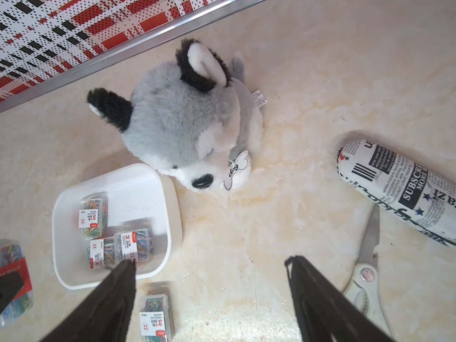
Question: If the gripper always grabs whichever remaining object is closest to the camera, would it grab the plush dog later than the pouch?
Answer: No.

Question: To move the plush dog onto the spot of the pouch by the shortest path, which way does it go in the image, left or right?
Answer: Right.

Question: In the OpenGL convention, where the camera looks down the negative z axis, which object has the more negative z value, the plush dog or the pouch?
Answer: The pouch.

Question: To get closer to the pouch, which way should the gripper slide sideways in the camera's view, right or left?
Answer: Right.

